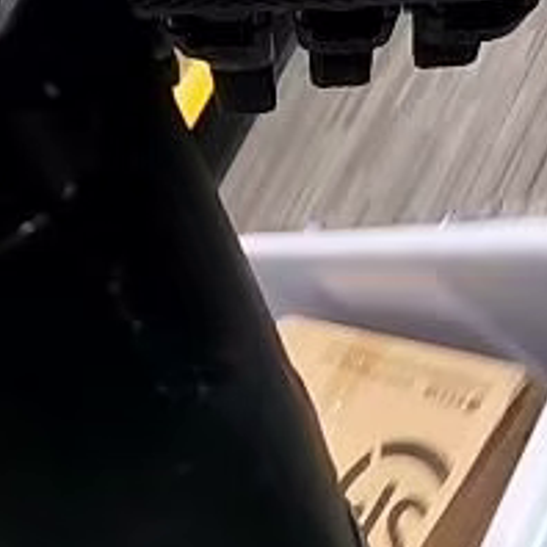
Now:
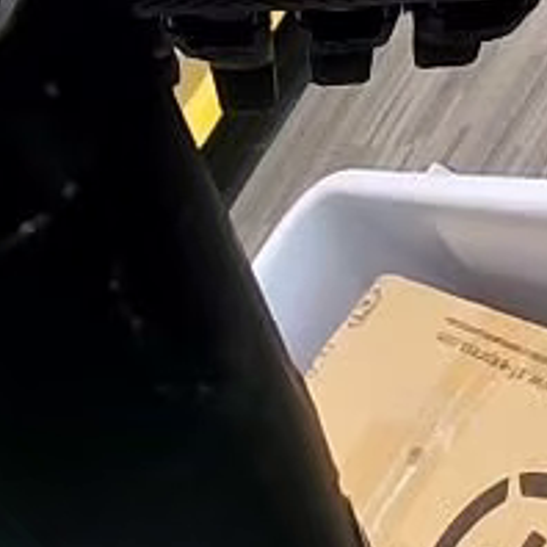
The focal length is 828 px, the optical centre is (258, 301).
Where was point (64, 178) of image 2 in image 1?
on the gripper
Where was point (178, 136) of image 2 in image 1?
on the gripper
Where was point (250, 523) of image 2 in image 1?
on the gripper
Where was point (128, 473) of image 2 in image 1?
on the gripper
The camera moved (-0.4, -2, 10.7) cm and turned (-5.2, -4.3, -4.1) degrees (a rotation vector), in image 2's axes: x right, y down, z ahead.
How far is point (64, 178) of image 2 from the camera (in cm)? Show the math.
In image 1: it moves with the camera, so can't triangulate
Depth ≈ 5.3 cm
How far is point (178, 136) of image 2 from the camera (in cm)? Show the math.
In image 1: it moves with the camera, so can't triangulate
Depth ≈ 6.1 cm
